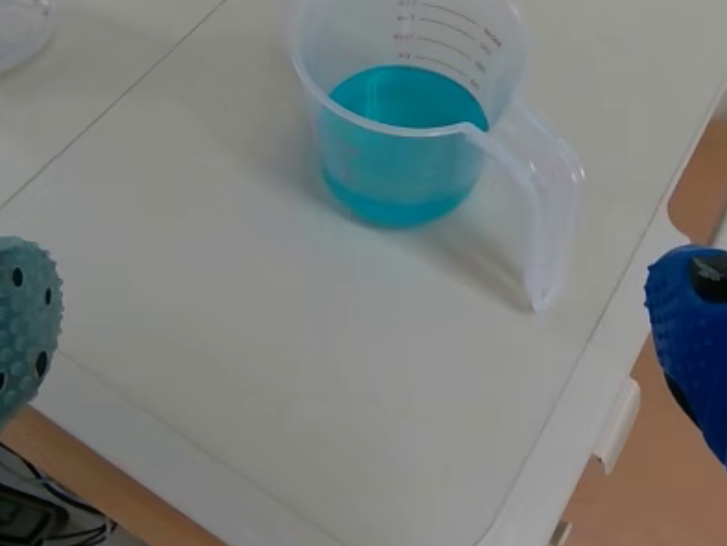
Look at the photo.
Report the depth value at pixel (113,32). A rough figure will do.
384 mm
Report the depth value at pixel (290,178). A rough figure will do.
350 mm
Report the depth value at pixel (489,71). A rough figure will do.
310 mm
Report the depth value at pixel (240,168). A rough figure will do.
351 mm
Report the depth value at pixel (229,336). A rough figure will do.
316 mm
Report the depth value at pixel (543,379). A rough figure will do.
311 mm
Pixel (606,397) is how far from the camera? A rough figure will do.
309 mm
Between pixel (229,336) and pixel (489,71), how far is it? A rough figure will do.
161 mm
